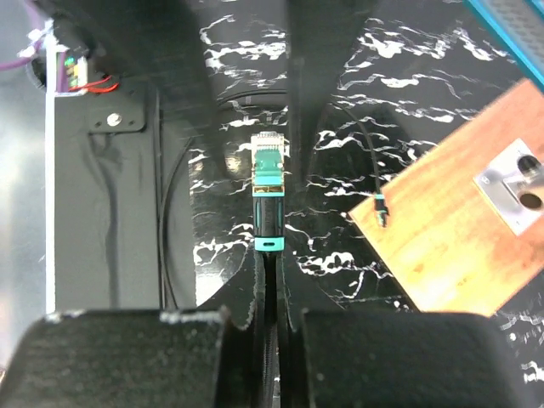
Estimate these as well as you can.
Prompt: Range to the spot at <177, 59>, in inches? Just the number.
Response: 3.2

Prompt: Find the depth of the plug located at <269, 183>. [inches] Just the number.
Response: 4.9

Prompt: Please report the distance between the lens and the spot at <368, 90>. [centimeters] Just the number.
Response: 47.0

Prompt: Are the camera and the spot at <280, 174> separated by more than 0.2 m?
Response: no

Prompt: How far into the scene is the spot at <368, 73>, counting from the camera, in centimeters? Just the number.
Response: 47.3

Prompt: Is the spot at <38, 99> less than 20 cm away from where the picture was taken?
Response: no

